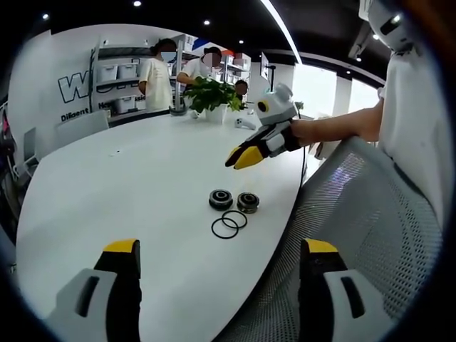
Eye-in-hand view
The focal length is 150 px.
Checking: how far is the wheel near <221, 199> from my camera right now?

I'd estimate 10.6 inches.

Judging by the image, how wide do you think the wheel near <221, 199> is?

I'd put it at 1.7 inches.

